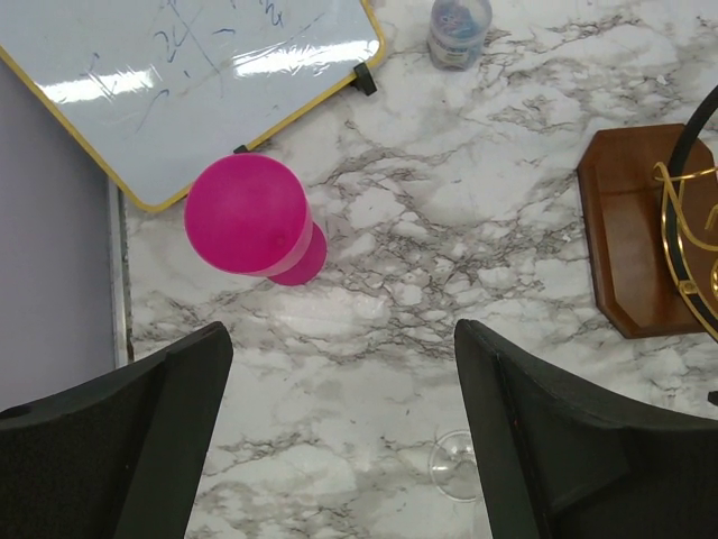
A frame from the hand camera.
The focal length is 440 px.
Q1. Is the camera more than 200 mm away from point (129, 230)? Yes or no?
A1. Yes

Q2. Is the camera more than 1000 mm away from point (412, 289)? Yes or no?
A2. No

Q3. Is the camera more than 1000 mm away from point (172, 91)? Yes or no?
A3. No

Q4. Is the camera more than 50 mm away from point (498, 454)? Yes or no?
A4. Yes

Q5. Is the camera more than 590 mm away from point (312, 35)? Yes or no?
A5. No

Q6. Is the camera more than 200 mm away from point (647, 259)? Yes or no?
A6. Yes

